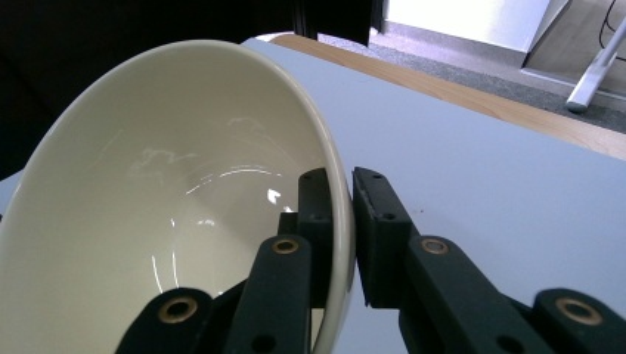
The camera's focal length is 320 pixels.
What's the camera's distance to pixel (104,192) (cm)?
17.0 cm.
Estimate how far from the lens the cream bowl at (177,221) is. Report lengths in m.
0.183 m.
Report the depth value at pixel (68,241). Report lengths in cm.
15.7 cm.
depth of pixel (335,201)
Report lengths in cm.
8.1 cm.
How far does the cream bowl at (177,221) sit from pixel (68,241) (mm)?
51 mm.
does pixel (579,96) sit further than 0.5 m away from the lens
Yes.
